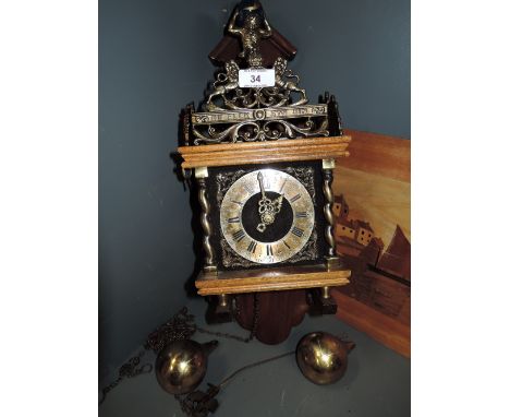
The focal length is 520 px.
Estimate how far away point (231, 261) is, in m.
0.656
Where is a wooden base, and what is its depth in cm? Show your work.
Position in the image: (271, 280)
Endpoints: (195, 284), (350, 274)
Size in pixels = √((350 - 195)² + (284 - 274)²) = 155 px
Actual size ≈ 19.2 cm
Depth = focal length · actual size / size in pixels = 520 · 19.2 / 155 = 64.4 cm
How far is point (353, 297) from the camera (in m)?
0.776
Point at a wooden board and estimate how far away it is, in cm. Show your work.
Position in the image: (384, 214)
Endpoints: (373, 133), (379, 341)
Size in pixels = √((379 - 373)² + (341 - 133)²) = 208 px
Actual size ≈ 29.8 cm
Depth = focal length · actual size / size in pixels = 520 · 29.8 / 208 = 74.5 cm
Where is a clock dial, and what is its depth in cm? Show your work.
Position in the image: (267, 216)
Endpoints: (229, 243), (305, 189)
Size in pixels = √((305 - 229)² + (243 - 189)²) = 93 px
Actual size ≈ 11.9 cm
Depth = focal length · actual size / size in pixels = 520 · 11.9 / 93 = 66.5 cm
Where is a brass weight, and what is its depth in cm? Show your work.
Position in the image: (182, 365)
Endpoints: (161, 385), (216, 341)
Size in pixels = √((216 - 161)² + (385 - 341)²) = 70 px
Actual size ≈ 9.4 cm
Depth = focal length · actual size / size in pixels = 520 · 9.4 / 70 = 69.8 cm
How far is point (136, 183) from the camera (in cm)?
70.6
